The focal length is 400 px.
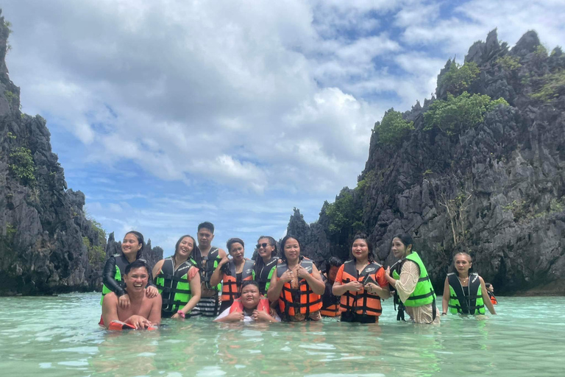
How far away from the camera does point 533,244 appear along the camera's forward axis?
29422mm

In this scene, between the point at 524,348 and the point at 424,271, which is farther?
the point at 424,271

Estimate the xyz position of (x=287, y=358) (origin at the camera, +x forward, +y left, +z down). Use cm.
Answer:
(426, -5, 182)

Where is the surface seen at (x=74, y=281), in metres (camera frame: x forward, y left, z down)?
(41.50, 21.72, 9.73)

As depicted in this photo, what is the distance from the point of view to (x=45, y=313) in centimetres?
1305

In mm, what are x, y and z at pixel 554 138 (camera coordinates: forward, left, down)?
(34781, -23813, -4415)

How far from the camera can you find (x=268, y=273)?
8.16 metres

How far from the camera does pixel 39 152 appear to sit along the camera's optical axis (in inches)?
1495

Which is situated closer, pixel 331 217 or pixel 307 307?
pixel 307 307

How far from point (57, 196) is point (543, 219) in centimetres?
4243

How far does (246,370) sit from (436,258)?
110 ft

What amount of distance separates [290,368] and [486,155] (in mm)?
37418

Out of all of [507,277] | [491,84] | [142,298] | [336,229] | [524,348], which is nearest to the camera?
[524,348]

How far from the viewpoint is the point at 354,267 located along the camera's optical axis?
23.3ft

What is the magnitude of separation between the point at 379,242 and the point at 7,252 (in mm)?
33795

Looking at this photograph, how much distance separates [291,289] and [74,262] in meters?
38.6

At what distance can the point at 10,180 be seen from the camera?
3428 cm

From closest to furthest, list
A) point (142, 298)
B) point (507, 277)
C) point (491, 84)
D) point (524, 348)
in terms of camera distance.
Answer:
point (524, 348), point (142, 298), point (507, 277), point (491, 84)

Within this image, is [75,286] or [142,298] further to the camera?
[75,286]

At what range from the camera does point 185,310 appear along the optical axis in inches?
295

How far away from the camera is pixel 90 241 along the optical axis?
5634 cm

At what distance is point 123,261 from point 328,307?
430 cm

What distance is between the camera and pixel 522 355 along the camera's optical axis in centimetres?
464
